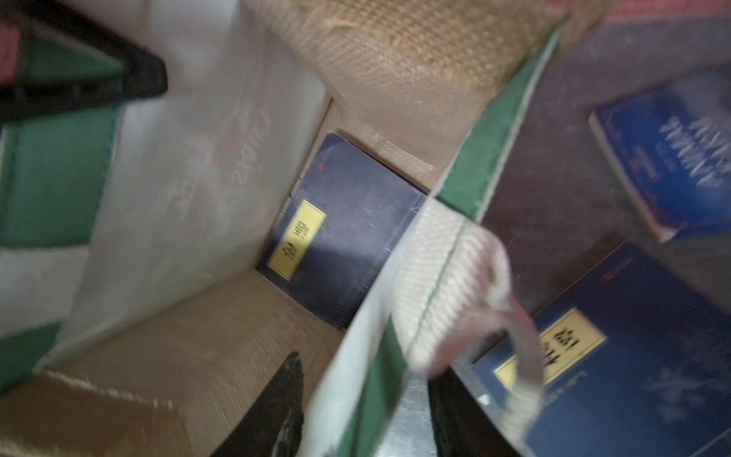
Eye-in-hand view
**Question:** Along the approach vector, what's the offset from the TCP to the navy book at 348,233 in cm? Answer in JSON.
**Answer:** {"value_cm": 18.1}

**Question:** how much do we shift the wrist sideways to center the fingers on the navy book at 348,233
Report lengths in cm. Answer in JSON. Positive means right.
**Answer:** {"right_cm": -1.6}

